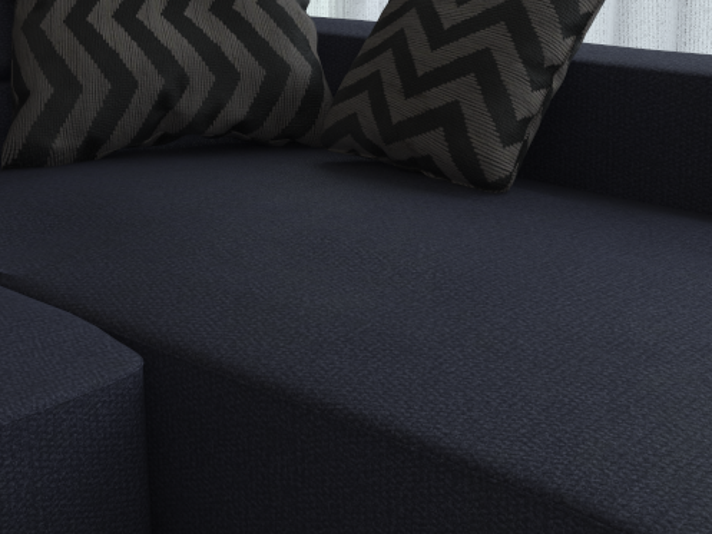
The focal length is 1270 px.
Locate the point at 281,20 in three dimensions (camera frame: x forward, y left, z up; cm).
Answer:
(218, 13, 43)

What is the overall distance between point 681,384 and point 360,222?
0.57 m

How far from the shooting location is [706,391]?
1210 millimetres

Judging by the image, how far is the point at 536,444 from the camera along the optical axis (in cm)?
114

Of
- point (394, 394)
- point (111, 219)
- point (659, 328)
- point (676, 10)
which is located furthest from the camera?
point (676, 10)

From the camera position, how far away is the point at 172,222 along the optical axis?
5.60 ft

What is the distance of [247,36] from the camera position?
7.04 feet

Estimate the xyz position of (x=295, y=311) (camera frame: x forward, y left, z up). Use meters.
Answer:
(1.42, 0.07, -0.05)

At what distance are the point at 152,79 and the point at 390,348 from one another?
0.94 m

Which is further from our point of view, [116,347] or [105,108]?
[105,108]

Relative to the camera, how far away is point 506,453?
113 centimetres

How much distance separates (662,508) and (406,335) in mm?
381

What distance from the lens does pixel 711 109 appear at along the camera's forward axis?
5.91 ft

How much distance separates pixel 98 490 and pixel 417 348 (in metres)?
0.36

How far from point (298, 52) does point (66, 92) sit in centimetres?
40

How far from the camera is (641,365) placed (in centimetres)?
126

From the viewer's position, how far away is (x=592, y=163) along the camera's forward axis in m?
1.96

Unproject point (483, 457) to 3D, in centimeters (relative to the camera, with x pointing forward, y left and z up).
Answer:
(113, -11, -16)

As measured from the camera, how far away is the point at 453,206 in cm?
178

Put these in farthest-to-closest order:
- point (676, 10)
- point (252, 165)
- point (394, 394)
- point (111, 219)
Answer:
1. point (676, 10)
2. point (252, 165)
3. point (111, 219)
4. point (394, 394)

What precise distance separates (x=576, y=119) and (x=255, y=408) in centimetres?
87

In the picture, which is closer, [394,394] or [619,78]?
[394,394]
